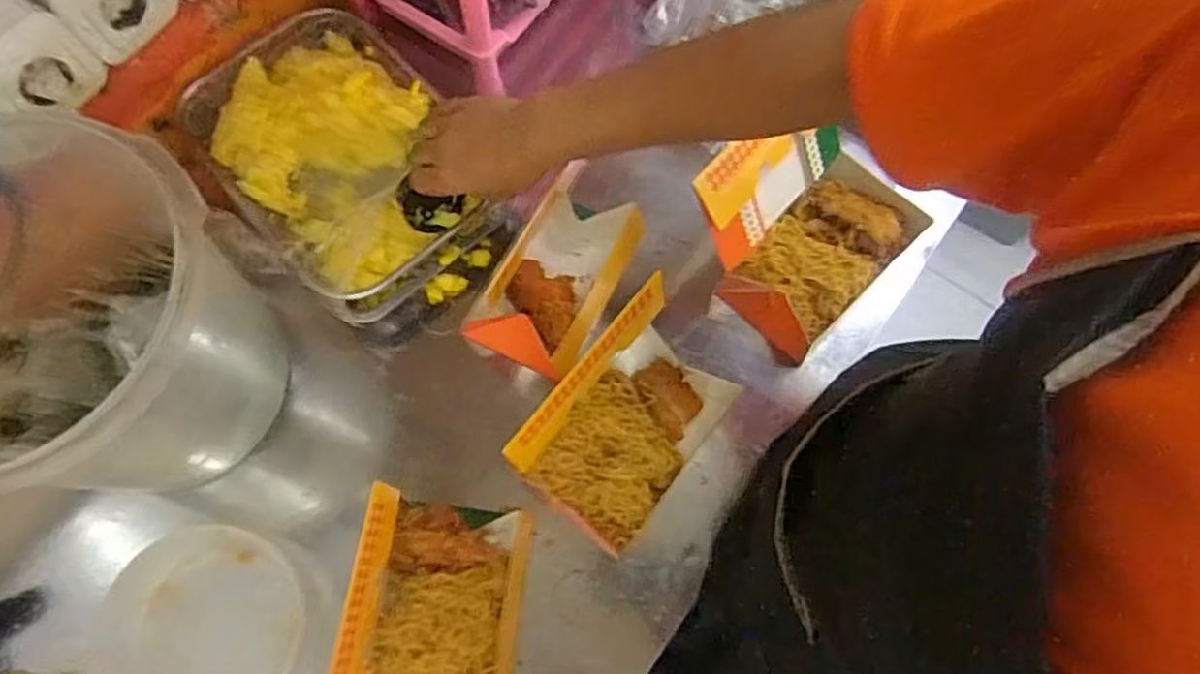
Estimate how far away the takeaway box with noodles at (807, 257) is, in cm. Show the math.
Opposite edges: (854, 158), (721, 299)
Physical size ≈ 18.0 cm
Size in pixels = sqrt((854 - 721)^2 + (299 - 158)^2) = 194 px
Focal length ≈ 730 px
Depth = focal length * physical size / size in pixels = 730 * 18.0 / 194 = 67.7 cm
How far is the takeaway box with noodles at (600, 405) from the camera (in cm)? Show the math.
Opposite edges: (660, 273), (504, 458)
Physical size ≈ 19.9 cm
Size in pixels = sqrt((660 - 504)^2 + (458 - 273)^2) = 242 px
Depth = focal length * physical size / size in pixels = 730 * 19.9 / 242 = 60.0 cm
